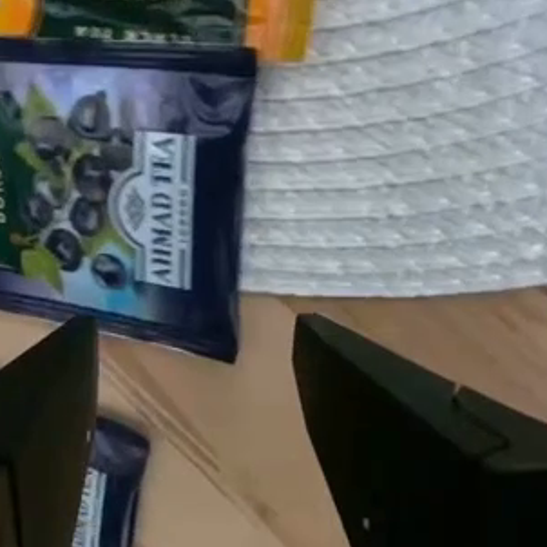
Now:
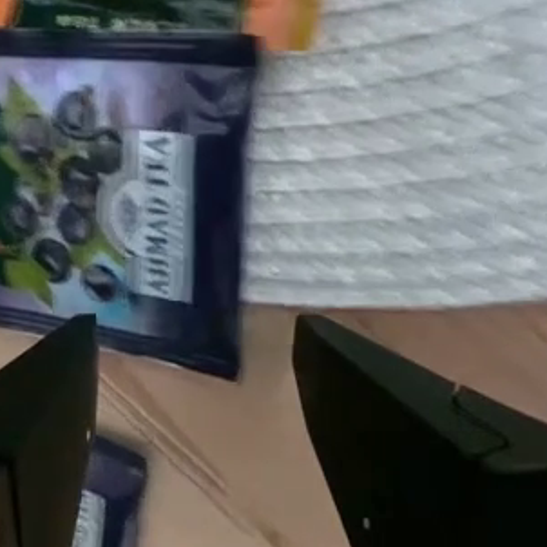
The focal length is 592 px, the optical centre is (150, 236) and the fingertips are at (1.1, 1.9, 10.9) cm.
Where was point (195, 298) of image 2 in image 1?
[194, 286]
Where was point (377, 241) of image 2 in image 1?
[362, 236]
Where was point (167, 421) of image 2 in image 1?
[168, 403]
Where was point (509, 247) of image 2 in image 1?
[478, 242]
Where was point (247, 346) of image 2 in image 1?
[243, 332]
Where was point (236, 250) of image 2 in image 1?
[234, 243]
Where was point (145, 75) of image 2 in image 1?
[153, 82]
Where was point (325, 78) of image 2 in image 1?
[315, 88]
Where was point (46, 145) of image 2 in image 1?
[62, 144]
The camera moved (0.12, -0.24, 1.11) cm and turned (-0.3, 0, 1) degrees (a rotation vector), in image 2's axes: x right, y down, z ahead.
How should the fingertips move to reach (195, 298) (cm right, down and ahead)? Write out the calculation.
Match in image 1: (194, 286)
Lens distortion: small
Corrected for the turn = (194, 286) rotated by (0.3, 0, -1) degrees = (195, 282)
Shift in y = 282 − 298 = -16 px
Pixels from centre = 282 − 236 = 46 px
Depth = (focal length × move down − pixels from centre × move ahead) / shift = (592 × (-0.24) − 46 × 1.11) / (-16) = (-142.08 − 51.06) / (-16) = -193.14 / (-16) = 12.1 cm
Right of the camera = (x − centre x) × depth / focal length = (195 − 150) × 12.1 / 592 = 0.9 cm
Down from the camera = (y − centre y) × depth / focal length = (298 − 236) × 12.1 / 592 = 1.3 cm
From the fingertips = (right, down, depth) − fingertips = (0.9, 1.3, 12.1) − (1.1, 1.9, 10.9) = (-0.2, -0.6, 1.2) cm
Is that point where the fingertips would close? maybe
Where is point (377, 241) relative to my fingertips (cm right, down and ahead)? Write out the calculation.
Match in image 1: (362, 236)
Lens distortion: small
Corrected for the turn = (362, 236) rotated by (0.3, 0, -1) degrees = (362, 229)
Shift in x = 362 − 377 = -15 px
Pixels from centre = 362 − 150 = 212 px
Depth = (focal length × move right − pixels from centre × move ahead) / shift = (592 × 0.12 − 212 × 1.11) / (-15) = (71.04 − 235.32) / (-15) = -164.28 / (-15) = 11.0 cm
Right of the camera = (x − centre x) × depth / focal length = (377 − 150) × 11.0 / 592 = 4.2 cm
Down from the camera = (y − centre y) × depth / focal length = (241 − 236) × 11.0 / 592 = 0.1 cm
From the fingertips = (right, down, depth) − fingertips = (4.2, 0.1, 11.0) − (1.1, 1.9, 10.9) = (3.1, -1.8, 0.1) cm
Is that point where the fingertips would close? maybe
